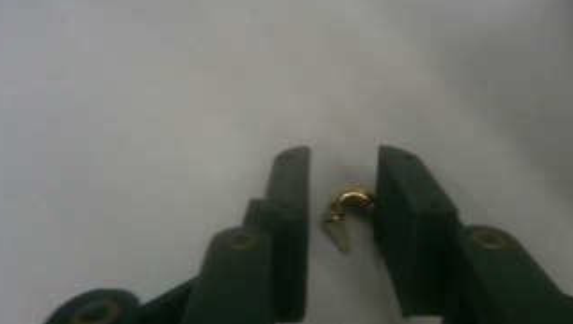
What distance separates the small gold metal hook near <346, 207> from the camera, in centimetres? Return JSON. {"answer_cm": 11.2}
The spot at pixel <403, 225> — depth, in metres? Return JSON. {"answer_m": 0.074}
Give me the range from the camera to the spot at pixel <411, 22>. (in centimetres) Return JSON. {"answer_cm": 12.9}
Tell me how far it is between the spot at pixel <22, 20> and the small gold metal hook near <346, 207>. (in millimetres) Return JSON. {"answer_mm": 130}
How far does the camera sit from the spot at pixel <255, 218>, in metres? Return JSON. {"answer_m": 0.080}
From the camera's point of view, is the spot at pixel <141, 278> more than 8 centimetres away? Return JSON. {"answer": true}
